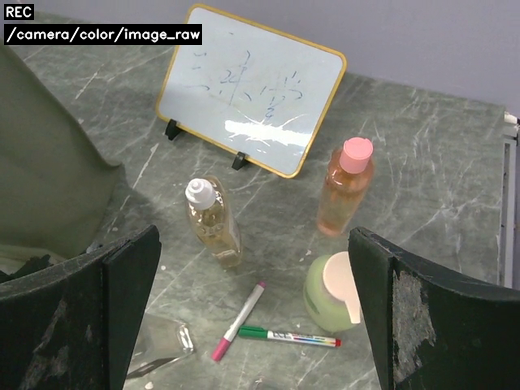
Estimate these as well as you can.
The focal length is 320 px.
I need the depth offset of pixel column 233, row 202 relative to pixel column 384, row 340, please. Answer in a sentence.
How much farther pixel column 233, row 202 is than pixel column 384, row 340 from the camera: 431 mm.
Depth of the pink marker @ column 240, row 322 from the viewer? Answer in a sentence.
Measured from the camera, the pink marker @ column 240, row 322 is 448 mm away.
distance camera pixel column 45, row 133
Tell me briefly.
Pixel column 45, row 133 is at a depth of 409 mm.
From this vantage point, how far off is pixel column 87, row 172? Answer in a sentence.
From the lens, pixel column 87, row 172 is about 492 mm away.
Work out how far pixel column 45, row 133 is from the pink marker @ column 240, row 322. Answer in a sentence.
Taking depth into account, pixel column 45, row 133 and the pink marker @ column 240, row 322 are 360 mm apart.
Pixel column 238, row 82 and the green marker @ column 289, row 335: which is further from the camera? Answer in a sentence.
From the camera's viewpoint, the farther of pixel column 238, row 82 and the green marker @ column 289, row 335 is pixel column 238, row 82.
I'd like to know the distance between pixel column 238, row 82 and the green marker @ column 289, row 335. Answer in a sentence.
distance from pixel column 238, row 82 to the green marker @ column 289, row 335 is roughly 405 mm
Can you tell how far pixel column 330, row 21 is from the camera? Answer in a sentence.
The estimated depth of pixel column 330, row 21 from the camera is 570 mm.
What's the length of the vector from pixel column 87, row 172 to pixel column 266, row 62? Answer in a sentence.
Taking depth into account, pixel column 87, row 172 and pixel column 266, row 62 are 333 mm apart.
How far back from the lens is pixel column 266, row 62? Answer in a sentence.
The camera sees pixel column 266, row 62 at a depth of 524 mm.
